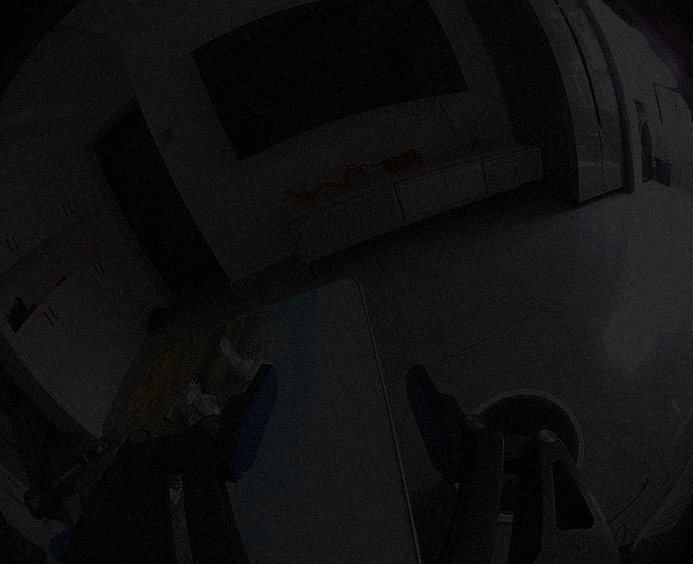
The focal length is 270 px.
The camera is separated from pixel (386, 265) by 56.1 in.
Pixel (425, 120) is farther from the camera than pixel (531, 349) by 26.8 in.
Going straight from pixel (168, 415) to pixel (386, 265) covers 49.6 in.
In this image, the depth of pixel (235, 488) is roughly 9.8 in.
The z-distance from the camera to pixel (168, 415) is 13.8 in.
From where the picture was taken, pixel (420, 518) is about 18.5 in away.
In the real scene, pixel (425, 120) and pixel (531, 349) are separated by 59.5 in, point to point.
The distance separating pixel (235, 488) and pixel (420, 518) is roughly 19.3 in.
